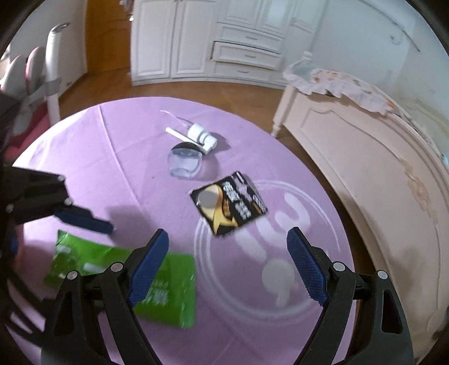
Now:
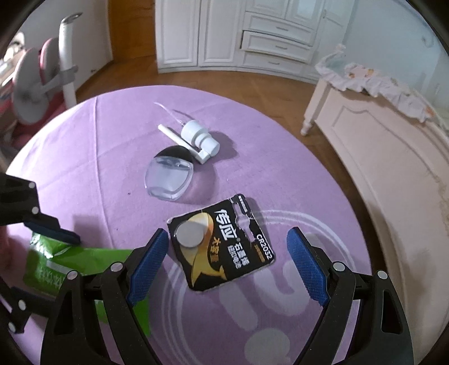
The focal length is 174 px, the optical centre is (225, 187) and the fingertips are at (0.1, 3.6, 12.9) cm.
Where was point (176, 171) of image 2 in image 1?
[188, 159]
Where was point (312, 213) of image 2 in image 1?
[288, 182]
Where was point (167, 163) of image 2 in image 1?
[181, 154]
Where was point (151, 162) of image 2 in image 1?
[169, 154]
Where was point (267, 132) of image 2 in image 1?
[248, 131]
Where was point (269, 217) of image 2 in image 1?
[259, 185]
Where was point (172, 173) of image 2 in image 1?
[186, 161]
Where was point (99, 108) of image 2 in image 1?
[106, 115]
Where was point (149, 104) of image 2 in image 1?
[154, 112]
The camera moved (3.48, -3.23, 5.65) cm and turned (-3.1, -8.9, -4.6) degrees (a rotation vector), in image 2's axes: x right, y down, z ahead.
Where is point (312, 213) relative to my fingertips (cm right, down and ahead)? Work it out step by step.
Match in image 1: (288, 182)
Lens distortion: significant, but it mostly cancels in the depth
Without the rotation = (288, 182) rotated by (3.1, 8.9, 4.6) degrees = (321, 178)
Parallax in y = 178 − 213 = -35 px
Pixels from centre = 178 − 187 = -9 px
Depth = (focal length × move down − pixels from centre × move ahead) ÷ parallax = (174 × (-3.23) − (-9) × 5.65) ÷ (-35) = (-562.02 − (-50.85)) ÷ (-35) = -511.17 ÷ (-35) = 14.6 cm
Right of the camera ≈ 8.1 cm
Down from the camera ≈ 2.5 cm
From the fingertips = (right, down, depth) − fingertips = (8.1, 2.5, 14.6) − (0.1, 3.6, 12.9) = (8.0, -1.1, 1.7) cm
If I closed now, would that point be between the fingertips? no
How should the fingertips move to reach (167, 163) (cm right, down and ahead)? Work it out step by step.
Match in image 1: (181, 154)
Lens distortion: small
Without the rotation = (181, 154) rotated by (3.1, 8.9, 4.6) degrees = (212, 143)
Parallax in x = 212 − 167 = 45 px
Pixels from centre = 212 − 225 = -13 px
Depth = (focal length × move right − pixels from centre × move ahead) ÷ parallax = (174 × 3.48 − (-13) × 5.65) ÷ 45 = (605.52 − (-73.45)) ÷ 45 = 678.97 ÷ 45 = 15.1 cm
Right of the camera ≈ -5.3 cm
Down from the camera ≈ -2.2 cm
From the fingertips = (right, down, depth) − fingertips = (-5.3, -2.2, 15.1) − (0.1, 3.6, 12.9) = (-5.4, -5.8, 2.2) cm
If I closed now, would that point be between the fingertips? no
